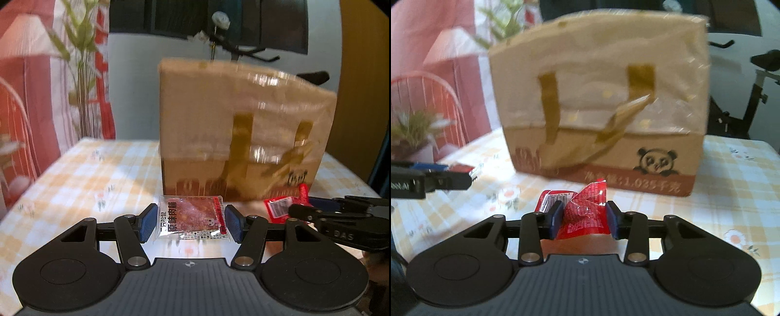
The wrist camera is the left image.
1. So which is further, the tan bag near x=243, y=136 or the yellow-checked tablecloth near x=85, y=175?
Of the tan bag near x=243, y=136 and the yellow-checked tablecloth near x=85, y=175, the camera is farther from the yellow-checked tablecloth.
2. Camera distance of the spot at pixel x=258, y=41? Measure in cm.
From the viewpoint of this photo, the spot at pixel x=258, y=41 is 129.2 cm away.
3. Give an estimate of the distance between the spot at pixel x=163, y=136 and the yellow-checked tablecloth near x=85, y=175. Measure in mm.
The distance from the spot at pixel x=163, y=136 to the yellow-checked tablecloth near x=85, y=175 is 244 mm.
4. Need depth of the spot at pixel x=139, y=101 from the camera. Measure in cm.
The spot at pixel x=139, y=101 lies at roughly 117.8 cm from the camera.
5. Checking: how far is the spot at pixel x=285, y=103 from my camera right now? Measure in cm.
The range from the camera to the spot at pixel x=285, y=103 is 22.0 cm.
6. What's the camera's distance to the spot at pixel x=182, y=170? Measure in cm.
From where the picture was taken, the spot at pixel x=182, y=170 is about 26.5 cm away.
